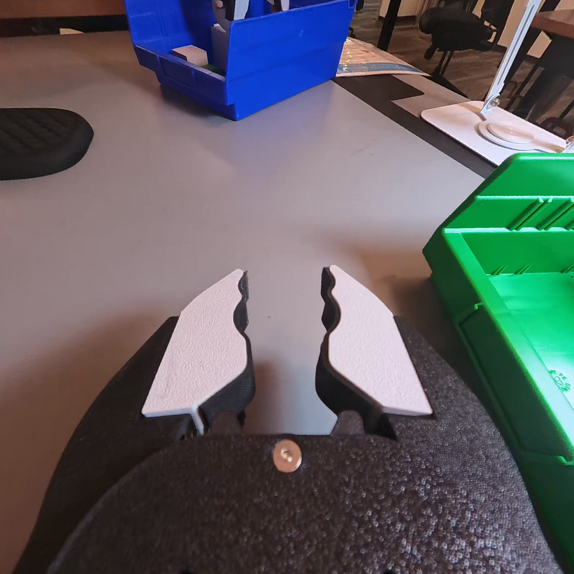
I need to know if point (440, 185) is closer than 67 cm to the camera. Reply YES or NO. YES
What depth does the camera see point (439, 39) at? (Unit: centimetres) 181.5 cm
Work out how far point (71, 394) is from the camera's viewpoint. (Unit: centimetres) 15.0 cm
